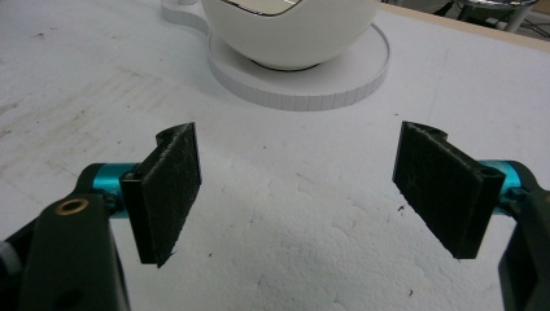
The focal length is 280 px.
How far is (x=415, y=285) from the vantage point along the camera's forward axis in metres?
0.14

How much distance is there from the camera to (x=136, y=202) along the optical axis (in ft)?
0.24

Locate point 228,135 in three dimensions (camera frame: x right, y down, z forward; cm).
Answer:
(-3.2, -1.5, 19.8)

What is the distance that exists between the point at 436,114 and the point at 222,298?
0.20 m

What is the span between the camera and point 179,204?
93 millimetres

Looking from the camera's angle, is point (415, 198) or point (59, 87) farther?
point (59, 87)

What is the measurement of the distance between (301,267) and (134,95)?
183 mm

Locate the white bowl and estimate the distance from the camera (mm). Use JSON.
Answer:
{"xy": [289, 30], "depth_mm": 177}

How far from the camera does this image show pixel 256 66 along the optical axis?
0.23 m

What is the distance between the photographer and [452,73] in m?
0.26

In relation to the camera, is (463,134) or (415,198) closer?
(415,198)

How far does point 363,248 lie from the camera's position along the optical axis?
5.81 inches

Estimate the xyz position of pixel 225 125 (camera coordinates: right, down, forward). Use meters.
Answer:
(-0.035, -0.023, 0.204)

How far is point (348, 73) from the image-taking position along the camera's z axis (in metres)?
0.23

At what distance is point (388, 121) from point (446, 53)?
5.17 inches

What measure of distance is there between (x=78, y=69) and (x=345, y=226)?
0.848 feet

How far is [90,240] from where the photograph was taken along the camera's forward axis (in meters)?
0.06

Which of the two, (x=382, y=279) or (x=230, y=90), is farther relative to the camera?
(x=230, y=90)
